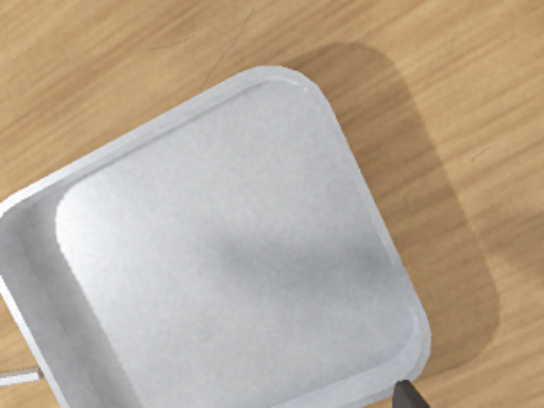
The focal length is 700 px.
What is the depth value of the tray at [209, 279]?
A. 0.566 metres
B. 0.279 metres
B.
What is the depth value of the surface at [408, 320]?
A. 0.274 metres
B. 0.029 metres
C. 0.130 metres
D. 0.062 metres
A.
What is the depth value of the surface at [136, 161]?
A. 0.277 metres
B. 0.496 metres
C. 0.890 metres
A.
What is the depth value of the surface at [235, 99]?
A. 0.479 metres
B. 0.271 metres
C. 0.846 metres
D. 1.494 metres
B.
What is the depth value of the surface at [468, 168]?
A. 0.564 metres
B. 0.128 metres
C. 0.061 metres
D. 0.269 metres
D.
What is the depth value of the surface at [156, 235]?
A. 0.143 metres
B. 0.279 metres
B.
